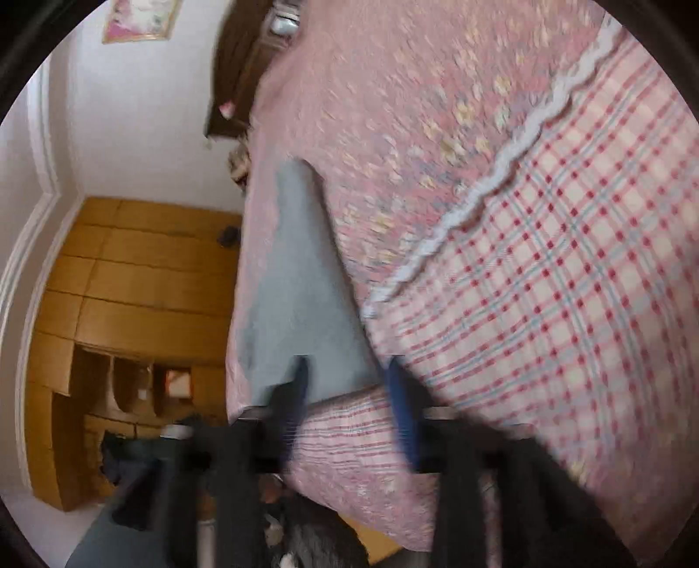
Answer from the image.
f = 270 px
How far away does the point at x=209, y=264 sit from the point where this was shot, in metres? It's 2.277 m away.
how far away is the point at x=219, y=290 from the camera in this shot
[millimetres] The depth is 2198 mm.
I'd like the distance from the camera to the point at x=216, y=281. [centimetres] The camera is 222.2 cm from the point at x=216, y=281.
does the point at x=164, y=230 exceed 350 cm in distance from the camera no
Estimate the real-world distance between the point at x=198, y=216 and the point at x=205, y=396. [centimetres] Just about 185.1 cm.
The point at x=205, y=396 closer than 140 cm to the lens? no
